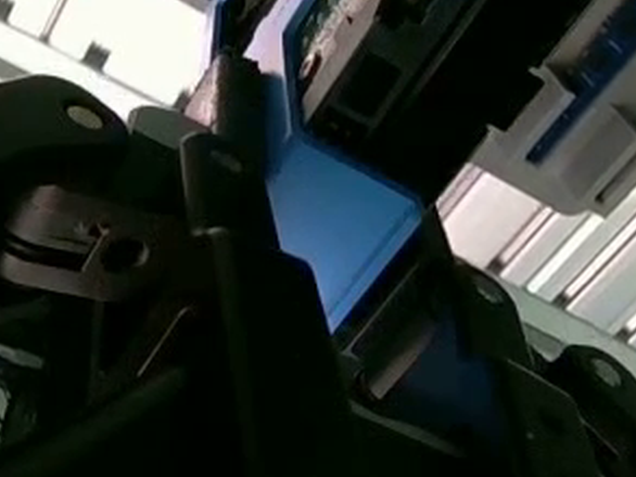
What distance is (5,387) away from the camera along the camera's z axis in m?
1.247

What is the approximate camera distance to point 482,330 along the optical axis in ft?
0.383

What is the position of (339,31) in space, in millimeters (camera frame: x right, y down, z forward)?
(3, -33, 136)

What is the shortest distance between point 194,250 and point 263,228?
0.012 metres

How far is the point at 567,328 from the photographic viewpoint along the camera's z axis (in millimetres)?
419

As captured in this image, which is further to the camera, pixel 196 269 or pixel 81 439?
pixel 196 269

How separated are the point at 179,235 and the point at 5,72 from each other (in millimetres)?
252

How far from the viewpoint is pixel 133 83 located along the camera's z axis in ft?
1.097

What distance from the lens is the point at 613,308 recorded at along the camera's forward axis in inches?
16.33

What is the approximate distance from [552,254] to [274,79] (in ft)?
0.901

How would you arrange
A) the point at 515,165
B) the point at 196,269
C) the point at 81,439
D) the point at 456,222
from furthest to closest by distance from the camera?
1. the point at 456,222
2. the point at 515,165
3. the point at 196,269
4. the point at 81,439

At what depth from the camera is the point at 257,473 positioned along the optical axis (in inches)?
2.72

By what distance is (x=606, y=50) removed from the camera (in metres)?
0.319

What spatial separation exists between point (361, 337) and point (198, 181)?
4.3cm

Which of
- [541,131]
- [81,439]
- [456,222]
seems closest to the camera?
[81,439]

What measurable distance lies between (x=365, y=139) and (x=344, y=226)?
1.4 centimetres

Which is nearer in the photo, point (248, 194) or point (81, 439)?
point (81, 439)

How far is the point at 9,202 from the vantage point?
97 millimetres

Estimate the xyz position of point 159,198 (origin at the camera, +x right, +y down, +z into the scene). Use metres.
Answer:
(-0.021, -0.005, 0.111)

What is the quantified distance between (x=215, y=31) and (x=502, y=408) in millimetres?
146

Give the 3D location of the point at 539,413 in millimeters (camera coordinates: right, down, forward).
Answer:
(24, 19, 99)

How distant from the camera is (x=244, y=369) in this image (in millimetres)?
79
